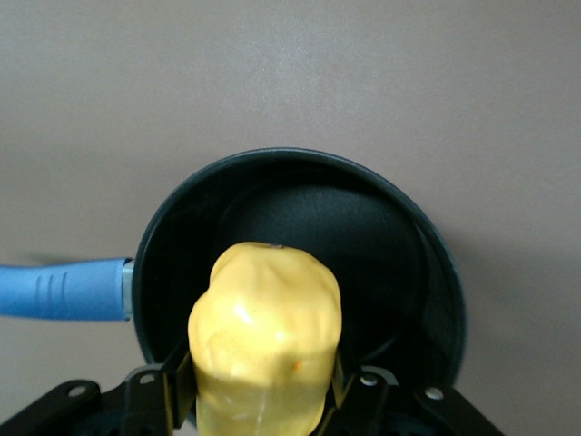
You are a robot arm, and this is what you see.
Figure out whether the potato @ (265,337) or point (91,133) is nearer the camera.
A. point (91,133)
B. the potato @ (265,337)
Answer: B. the potato @ (265,337)
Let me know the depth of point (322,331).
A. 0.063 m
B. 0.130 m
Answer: B. 0.130 m
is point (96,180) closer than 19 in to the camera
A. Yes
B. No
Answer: A. Yes
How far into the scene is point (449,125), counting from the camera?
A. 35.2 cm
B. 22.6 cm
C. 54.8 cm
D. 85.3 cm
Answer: B. 22.6 cm
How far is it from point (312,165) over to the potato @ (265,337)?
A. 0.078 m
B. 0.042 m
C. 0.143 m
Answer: C. 0.143 m
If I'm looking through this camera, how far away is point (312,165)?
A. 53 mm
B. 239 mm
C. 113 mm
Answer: B. 239 mm
